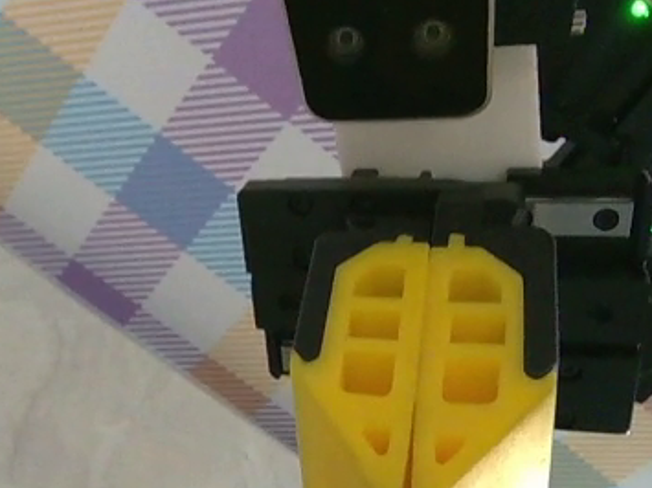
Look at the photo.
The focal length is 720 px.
Checking: how far is the surface at 403,252 from my camera right now? Spell it out.

Six inches

Work out how far the surface at 158,184 is from the camera's viewpoint. Spell it out.

Twenty-eight inches

How far is the surface at 542,371 from the surface at 158,184? Spell it out.

Twenty-four inches

As seen in the photo, which lies farther from the camera: the surface at 566,52 or the surface at 92,153?

The surface at 92,153

What's the length of the vector from the surface at 92,153 to the surface at 403,252? Spell it out.

Twenty-three inches

Find the depth of the surface at 342,481. Spell it out.

Five inches

How much distance separates the camera from the surface at 601,265? Spell it out.

Seven inches

Give the depth of the surface at 542,371 relative to the camera. Spell it out.

Five inches

